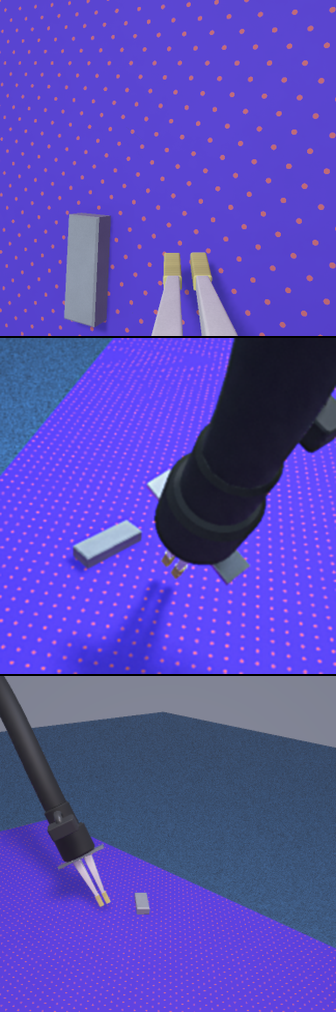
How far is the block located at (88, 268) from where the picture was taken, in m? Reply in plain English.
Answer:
Its depth is about 0.201 m.
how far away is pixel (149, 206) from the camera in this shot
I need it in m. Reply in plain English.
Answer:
I'd estimate 0.200 m.
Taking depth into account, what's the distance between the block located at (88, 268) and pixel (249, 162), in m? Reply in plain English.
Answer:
Approximately 0.117 m.
